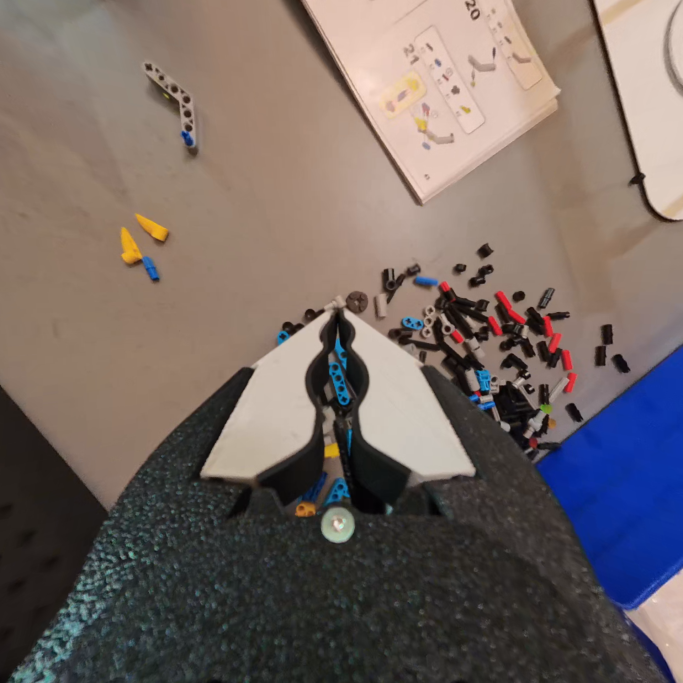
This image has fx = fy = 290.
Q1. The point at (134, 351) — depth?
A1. Looks like 195mm.

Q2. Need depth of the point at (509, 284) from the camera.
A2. It's 221mm away.

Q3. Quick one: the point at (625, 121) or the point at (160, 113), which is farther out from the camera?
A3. The point at (625, 121), by depth.

